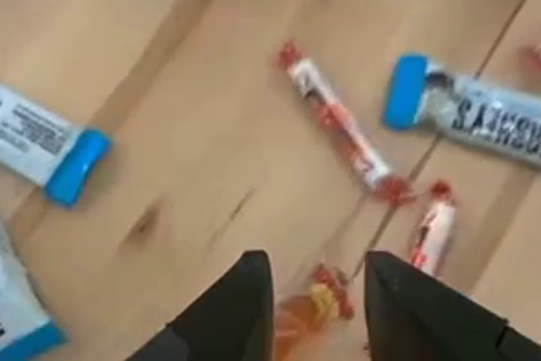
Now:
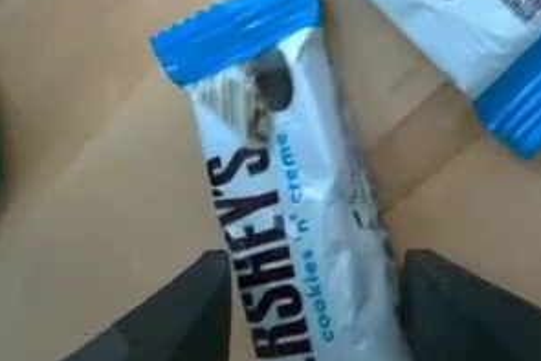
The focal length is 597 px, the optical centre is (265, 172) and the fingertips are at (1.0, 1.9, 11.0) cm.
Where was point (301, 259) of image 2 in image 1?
out of view
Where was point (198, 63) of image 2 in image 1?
out of view
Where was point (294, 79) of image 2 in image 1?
out of view
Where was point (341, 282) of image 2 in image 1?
[0, 271]
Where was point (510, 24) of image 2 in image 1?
[51, 157]
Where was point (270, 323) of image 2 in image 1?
out of view
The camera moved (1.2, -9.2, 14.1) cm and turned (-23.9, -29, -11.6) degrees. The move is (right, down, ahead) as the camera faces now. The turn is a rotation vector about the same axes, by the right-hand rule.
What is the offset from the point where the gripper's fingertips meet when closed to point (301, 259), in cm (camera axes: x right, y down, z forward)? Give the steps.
Match in image 1: out of view, so can't triangulate
Estimated depth ~ 10.7 cm
Right of the camera = (x - centre x) * depth / focal length = (301 - 265) * 10.7 / 597 = 0.6 cm
Down from the camera = (y - centre y) * depth / focal length = (259 - 172) * 10.7 / 597 = 1.6 cm
Offset = (right, down, depth) - fingertips = (0.6, 1.6, 10.7) - (1.0, 1.9, 11.0) = (-0.4, -0.3, -0.3) cm
Would closing now pinch that exact spot? yes
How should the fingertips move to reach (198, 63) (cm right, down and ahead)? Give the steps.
Match in image 1: out of view, so can't triangulate
Estimated depth ~ 11.7 cm
Right of the camera = (x - centre x) * depth / focal length = (198 - 265) * 11.7 / 597 = -1.3 cm
Down from the camera = (y - centre y) * depth / focal length = (63 - 172) * 11.7 / 597 = -2.1 cm
Offset = (right, down, depth) - fingertips = (-1.3, -2.1, 11.7) - (1.0, 1.9, 11.0) = (-2.3, -4.0, 0.7) cm
Would closing now pinch that exact spot? no
